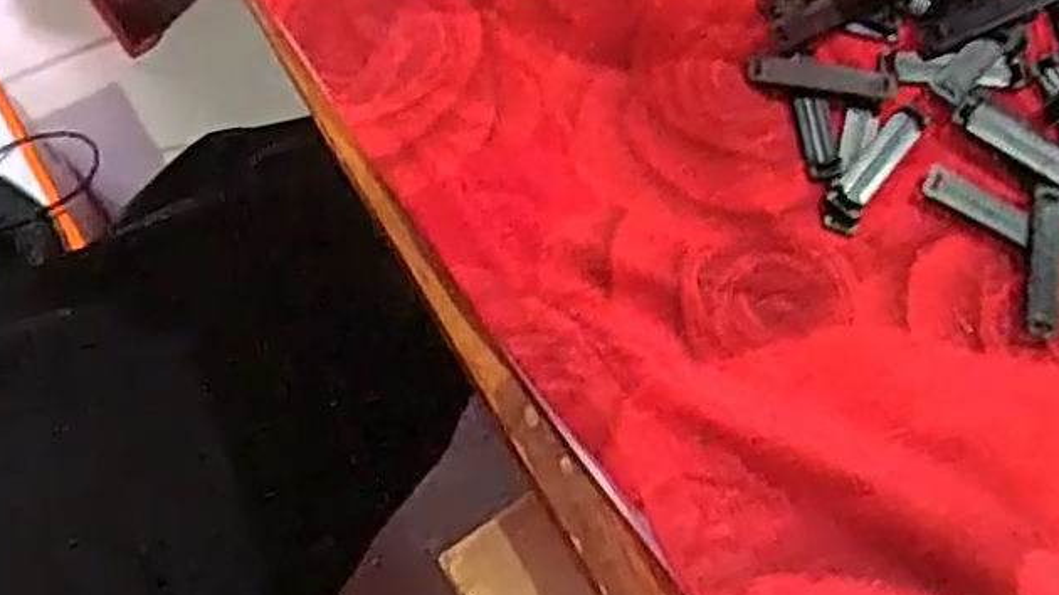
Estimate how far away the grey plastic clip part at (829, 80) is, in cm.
33.7
